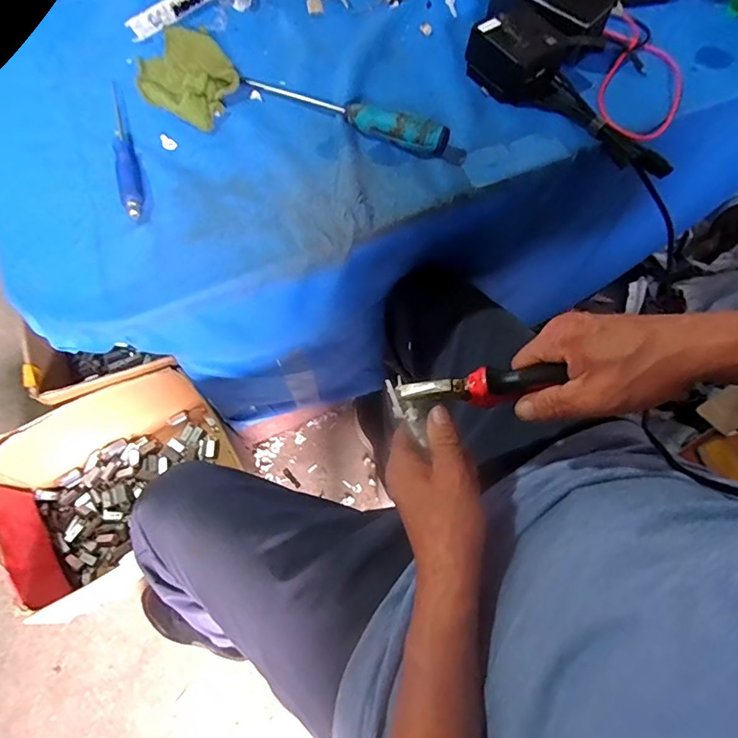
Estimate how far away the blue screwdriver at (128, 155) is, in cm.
46.5
